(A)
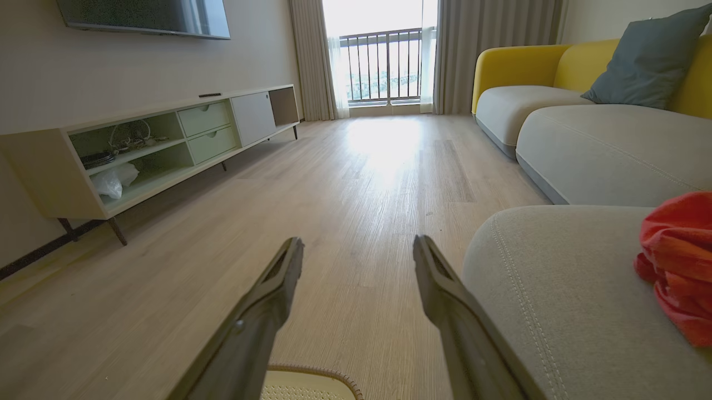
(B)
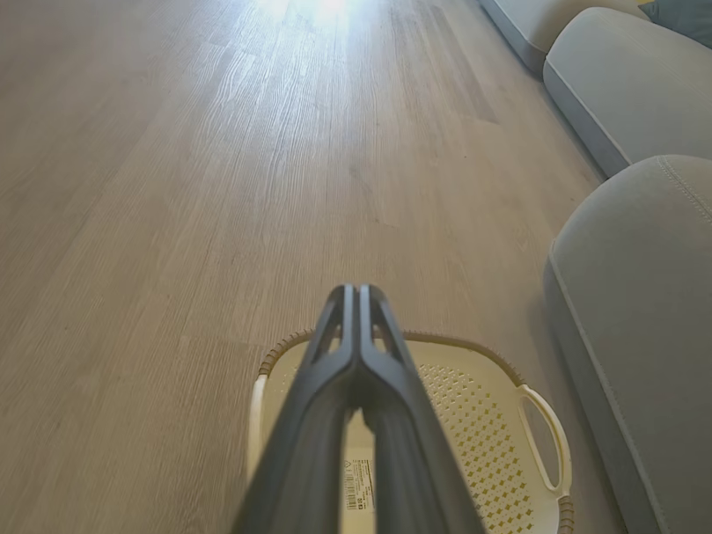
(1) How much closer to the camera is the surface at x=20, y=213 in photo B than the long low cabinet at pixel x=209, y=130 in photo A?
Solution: 92 cm
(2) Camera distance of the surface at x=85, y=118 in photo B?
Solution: 83 cm
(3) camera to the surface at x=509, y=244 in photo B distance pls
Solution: 91 cm
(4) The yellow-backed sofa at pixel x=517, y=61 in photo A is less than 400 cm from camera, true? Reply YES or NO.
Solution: YES
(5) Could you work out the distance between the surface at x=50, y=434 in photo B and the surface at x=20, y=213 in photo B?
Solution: 36 cm
